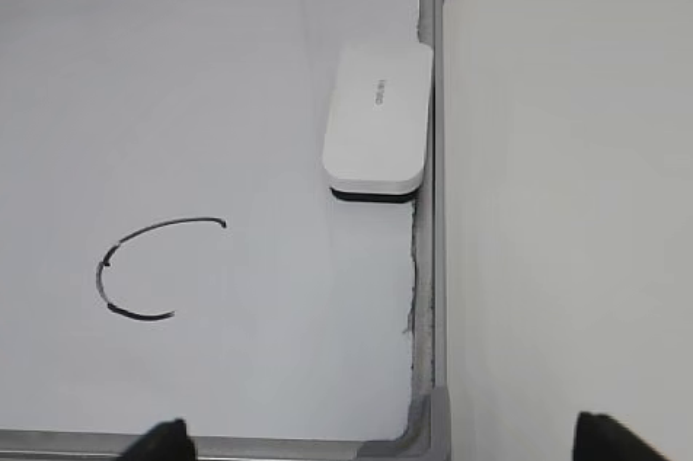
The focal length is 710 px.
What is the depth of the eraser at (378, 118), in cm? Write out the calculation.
Actual size ≈ 6.4 cm
Edge pixels: (328, 116), (430, 122)
Size in the image = √((430 - 328)² + (122 - 116)²) = 102 px
Distance from the camera = focal length · actual size / size in the image = 710 · 6.4 / 102 = 44.5 cm
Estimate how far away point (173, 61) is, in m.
0.516
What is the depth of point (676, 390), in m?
0.367
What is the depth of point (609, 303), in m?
0.399
